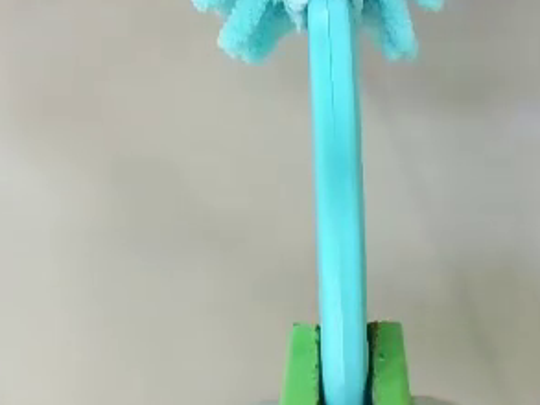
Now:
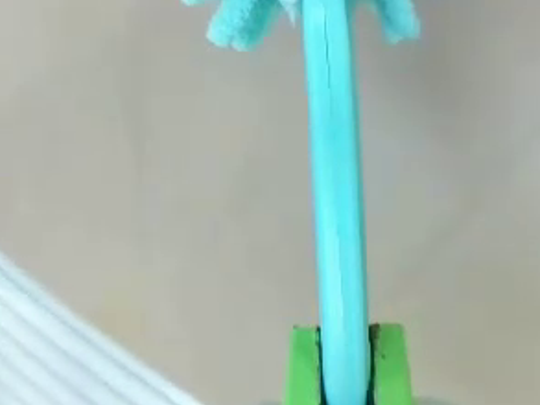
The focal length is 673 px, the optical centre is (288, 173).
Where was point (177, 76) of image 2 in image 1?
[537, 354]
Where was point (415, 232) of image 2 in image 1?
out of view
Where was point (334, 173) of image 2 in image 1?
moved
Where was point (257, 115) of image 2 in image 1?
out of view
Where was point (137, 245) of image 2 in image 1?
out of view
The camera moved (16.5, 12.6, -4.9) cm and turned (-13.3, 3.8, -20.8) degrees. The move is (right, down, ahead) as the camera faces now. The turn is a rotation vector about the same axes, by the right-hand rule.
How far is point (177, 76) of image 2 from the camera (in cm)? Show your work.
In image 1: (537, 354)
Lens distortion: too large to triangulate
Depth by eye ≈ 44.9 cm
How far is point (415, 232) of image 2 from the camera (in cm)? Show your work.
In image 1: out of view, so can't triangulate
Depth by eye ≈ 39.6 cm
